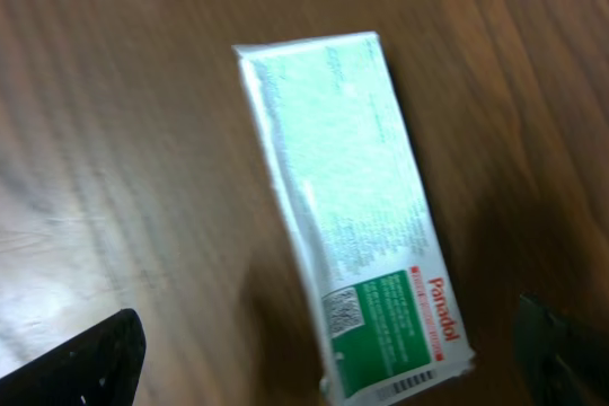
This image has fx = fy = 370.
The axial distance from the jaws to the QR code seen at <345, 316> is 2 cm.
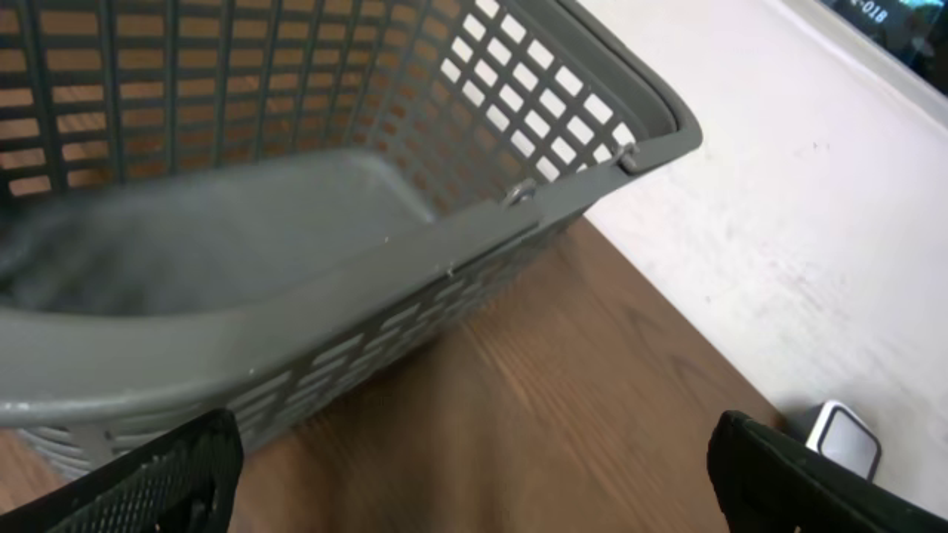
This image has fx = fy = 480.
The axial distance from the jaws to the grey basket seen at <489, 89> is 39 cm.
